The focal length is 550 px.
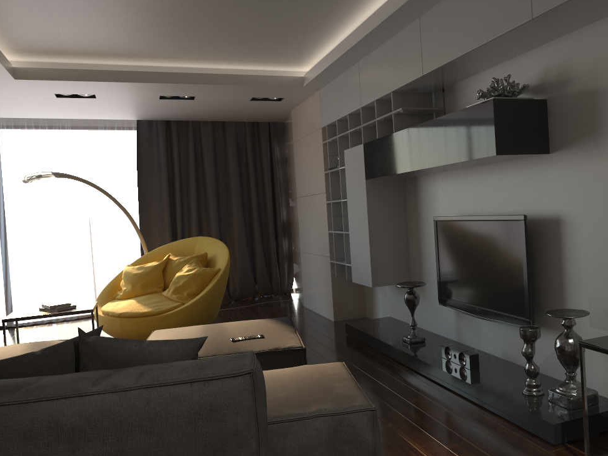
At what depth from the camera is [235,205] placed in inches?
306

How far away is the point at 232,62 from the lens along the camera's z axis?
17.7 feet

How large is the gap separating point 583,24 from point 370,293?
145 inches

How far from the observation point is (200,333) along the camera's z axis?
12.3ft

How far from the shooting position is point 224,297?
785 cm

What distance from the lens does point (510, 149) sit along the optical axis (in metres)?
3.02

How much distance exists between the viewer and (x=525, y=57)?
10.6ft

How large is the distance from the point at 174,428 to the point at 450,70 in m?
2.83

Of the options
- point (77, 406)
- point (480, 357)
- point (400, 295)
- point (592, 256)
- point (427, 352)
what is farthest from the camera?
point (400, 295)

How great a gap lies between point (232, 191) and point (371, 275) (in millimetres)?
3427

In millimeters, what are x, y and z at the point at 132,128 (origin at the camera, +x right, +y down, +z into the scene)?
(-2303, -1349, 7682)

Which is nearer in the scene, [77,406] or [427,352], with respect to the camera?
[77,406]

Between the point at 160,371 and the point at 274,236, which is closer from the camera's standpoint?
the point at 160,371

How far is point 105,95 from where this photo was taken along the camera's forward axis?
5737 millimetres

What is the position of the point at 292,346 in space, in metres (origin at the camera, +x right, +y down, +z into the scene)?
(-0.07, 0.73, 3.40)

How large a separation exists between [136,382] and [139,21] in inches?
123

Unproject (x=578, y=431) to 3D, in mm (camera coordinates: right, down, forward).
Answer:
(1344, 1004, 2593)

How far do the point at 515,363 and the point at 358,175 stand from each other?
2183 mm

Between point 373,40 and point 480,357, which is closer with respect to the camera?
point 480,357

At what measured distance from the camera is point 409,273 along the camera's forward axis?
498 cm

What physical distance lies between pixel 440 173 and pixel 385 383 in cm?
170

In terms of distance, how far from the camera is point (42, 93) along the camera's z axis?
555cm

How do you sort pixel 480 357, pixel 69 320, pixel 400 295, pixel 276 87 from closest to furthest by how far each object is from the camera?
pixel 480 357
pixel 400 295
pixel 276 87
pixel 69 320
